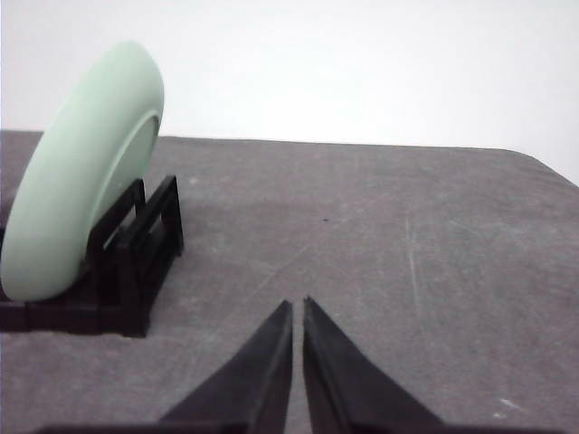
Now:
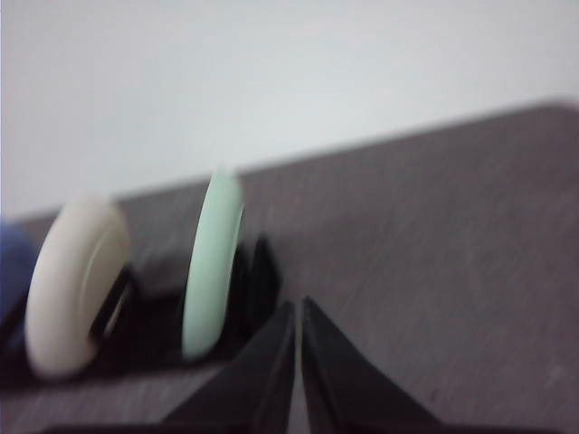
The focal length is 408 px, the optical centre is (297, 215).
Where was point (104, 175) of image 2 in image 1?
[1, 102]
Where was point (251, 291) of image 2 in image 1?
[138, 226]
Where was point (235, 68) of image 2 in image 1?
[194, 20]
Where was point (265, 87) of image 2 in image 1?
[222, 52]
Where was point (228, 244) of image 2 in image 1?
[119, 131]
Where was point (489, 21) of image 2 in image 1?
[464, 54]
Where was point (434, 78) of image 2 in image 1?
[399, 97]
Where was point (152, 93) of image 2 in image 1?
[89, 20]
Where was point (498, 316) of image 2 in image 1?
[441, 327]
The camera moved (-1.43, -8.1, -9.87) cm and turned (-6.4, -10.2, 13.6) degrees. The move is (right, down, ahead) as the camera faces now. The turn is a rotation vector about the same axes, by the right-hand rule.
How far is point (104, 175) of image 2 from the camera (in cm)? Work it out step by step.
Match in image 1: (1, 102)
Lens distortion: small
Without the rotation = (1, 102) rotated by (6.4, 10.2, -13.6) degrees = (73, 127)
Disparity in y = 127 − 175 = -48 px
Pixels from centre = 127 − 215 = -88 px
Depth = (focal length × move down − pixels from centre × move ahead) ÷ disparity = (408 × (-8.1) − (-88) × (-9.87)) ÷ (-48) = (-3304.8 − 868.56) ÷ (-48) = -4173.36 ÷ (-48) = 86.9 cm
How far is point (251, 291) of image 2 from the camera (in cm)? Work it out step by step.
Match in image 1: (138, 226)
Lens distortion: small
Without the rotation = (138, 226) rotated by (6.4, 10.2, -13.6) degrees = (218, 208)
Disparity in y = 208 − 291 = -83 px
Pixels from centre = 208 − 215 = -7 px
Depth = (focal length × move down − pixels from centre × move ahead) ÷ disparity = (408 × (-8.1) − (-7) × (-9.87)) ÷ (-83) = (-3304.8 − 69.09) ÷ (-83) = -3373.89 ÷ (-83) = 40.6 cm
